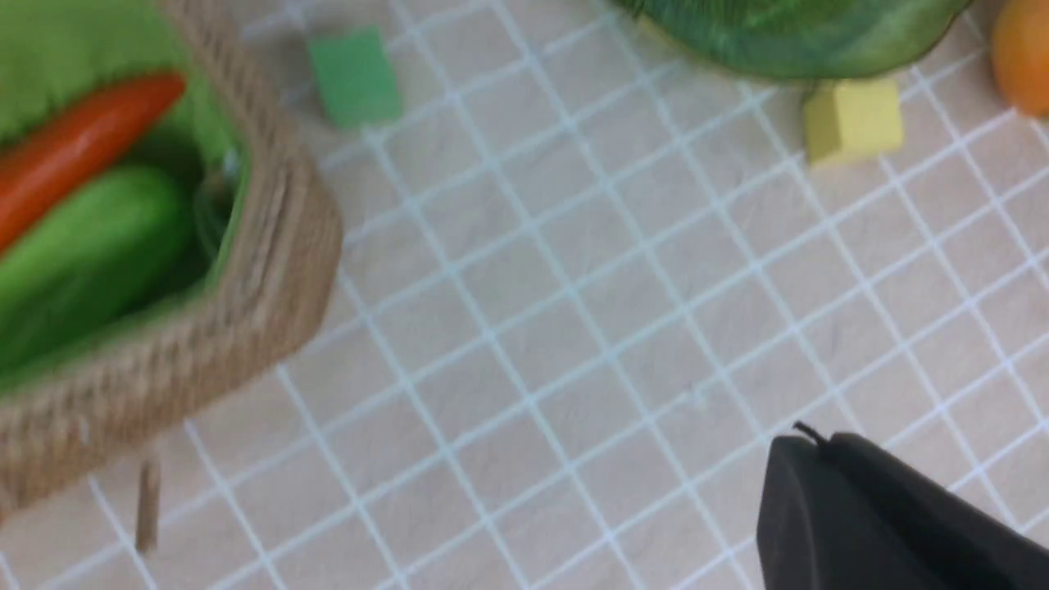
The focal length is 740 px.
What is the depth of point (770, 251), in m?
0.393
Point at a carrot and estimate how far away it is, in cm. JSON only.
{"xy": [82, 142], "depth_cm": 29.8}
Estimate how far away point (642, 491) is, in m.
0.367
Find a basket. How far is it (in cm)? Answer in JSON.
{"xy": [121, 392], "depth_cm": 24.0}
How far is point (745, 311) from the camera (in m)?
0.387
